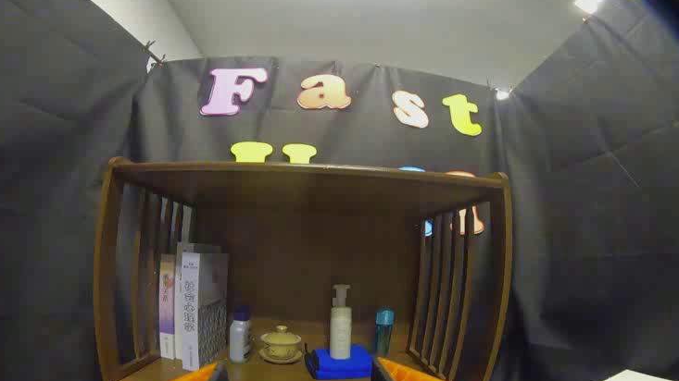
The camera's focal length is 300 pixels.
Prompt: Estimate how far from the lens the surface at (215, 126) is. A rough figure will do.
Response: 48 in.

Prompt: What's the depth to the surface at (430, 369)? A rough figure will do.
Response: 18 in.

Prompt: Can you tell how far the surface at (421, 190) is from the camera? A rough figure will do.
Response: 17 in.

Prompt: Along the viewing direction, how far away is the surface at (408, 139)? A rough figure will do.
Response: 50 in.

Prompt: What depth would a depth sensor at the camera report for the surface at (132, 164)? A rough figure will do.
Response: 14 in.

